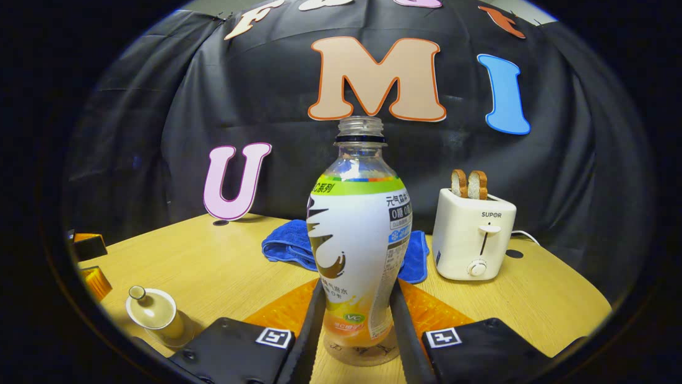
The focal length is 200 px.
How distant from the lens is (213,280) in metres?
0.28

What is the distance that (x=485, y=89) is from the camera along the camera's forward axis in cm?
41.8

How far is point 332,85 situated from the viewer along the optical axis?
1.633 feet

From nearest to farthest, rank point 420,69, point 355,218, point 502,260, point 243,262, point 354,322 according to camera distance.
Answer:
point 355,218
point 354,322
point 502,260
point 243,262
point 420,69

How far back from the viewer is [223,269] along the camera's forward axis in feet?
1.07

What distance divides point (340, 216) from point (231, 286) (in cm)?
32.2

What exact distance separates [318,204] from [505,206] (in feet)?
1.01

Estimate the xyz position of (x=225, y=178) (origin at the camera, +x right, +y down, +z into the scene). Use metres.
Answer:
(-0.470, -0.063, 0.705)

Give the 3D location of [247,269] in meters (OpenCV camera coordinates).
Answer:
(-0.194, 0.174, 0.342)

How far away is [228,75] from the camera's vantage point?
0.59 m

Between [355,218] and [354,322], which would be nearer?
[355,218]

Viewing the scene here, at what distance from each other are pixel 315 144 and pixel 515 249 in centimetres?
70.2

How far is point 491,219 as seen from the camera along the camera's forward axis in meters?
0.25

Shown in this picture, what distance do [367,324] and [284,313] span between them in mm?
65

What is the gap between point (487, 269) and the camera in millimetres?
257

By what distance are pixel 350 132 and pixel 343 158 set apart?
0.66 inches

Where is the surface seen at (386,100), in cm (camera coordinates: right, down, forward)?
(12.3, -29.4, 49.5)

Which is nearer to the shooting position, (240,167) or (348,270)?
(348,270)

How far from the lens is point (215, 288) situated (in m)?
0.26

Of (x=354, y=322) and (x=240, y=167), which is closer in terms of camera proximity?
(x=354, y=322)

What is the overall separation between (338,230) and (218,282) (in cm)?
33.8

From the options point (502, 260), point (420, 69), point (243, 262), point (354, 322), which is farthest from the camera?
point (420, 69)

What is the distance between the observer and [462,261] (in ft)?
0.92
